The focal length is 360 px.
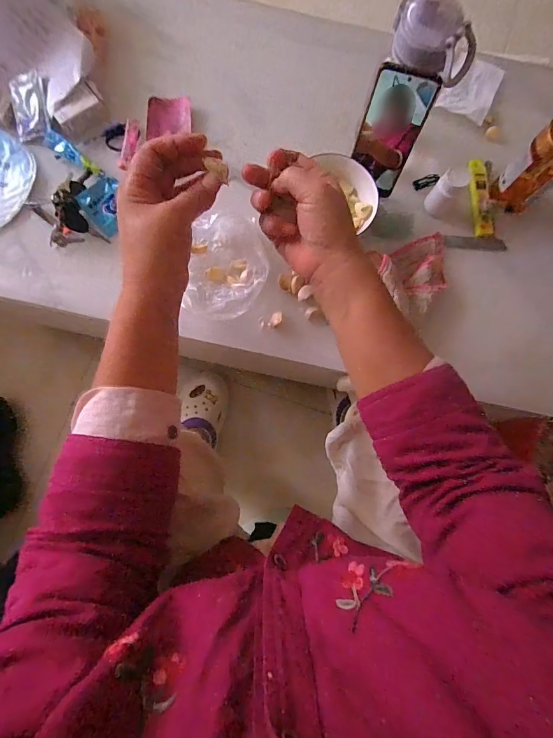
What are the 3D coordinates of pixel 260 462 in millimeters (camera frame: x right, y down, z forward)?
(-36, 215, 820)

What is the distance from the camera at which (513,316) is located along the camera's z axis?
24.69 inches

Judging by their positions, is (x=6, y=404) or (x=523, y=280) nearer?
(x=523, y=280)

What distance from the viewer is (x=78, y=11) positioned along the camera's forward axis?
1.813 ft

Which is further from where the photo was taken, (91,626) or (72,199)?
(72,199)

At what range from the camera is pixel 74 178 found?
52.7cm

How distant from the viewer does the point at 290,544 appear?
1.140 feet

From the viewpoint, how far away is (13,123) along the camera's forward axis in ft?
1.774

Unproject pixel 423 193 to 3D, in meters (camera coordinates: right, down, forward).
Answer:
(0.236, -0.282, 0.573)

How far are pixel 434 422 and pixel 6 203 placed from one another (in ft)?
2.135

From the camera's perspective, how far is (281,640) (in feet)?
0.755

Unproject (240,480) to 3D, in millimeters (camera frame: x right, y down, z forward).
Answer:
(-82, 253, 812)

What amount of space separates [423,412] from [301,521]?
6.80 inches

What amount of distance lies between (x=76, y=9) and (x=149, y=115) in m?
0.192

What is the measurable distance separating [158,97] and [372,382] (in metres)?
0.573

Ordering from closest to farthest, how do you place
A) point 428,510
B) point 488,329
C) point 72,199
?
point 428,510, point 72,199, point 488,329

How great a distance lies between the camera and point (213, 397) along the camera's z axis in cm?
81.3

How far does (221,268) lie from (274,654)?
1.493ft

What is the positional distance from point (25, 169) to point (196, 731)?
68.8 cm

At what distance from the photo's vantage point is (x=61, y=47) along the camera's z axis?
524 millimetres

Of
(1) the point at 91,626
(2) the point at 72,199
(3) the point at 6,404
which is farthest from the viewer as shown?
(3) the point at 6,404

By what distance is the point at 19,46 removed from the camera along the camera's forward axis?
536 mm

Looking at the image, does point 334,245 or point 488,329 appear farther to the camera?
point 488,329
